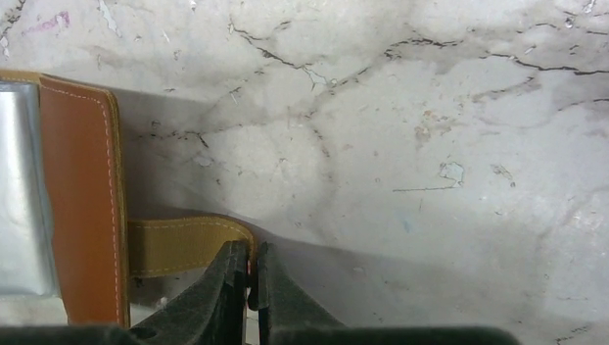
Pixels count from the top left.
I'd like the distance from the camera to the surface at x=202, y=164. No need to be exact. Depth: 15 centimeters.
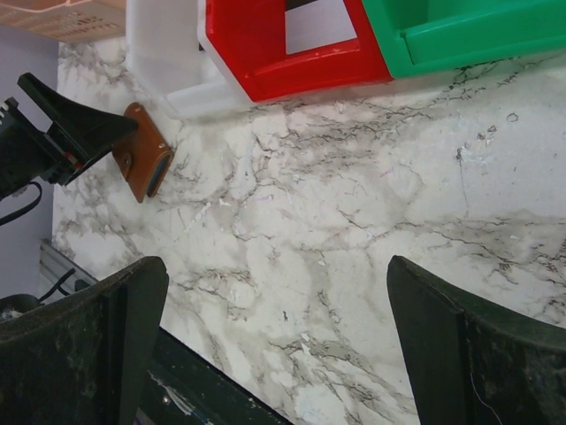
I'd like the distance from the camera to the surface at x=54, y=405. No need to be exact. Depth: 8 centimeters.
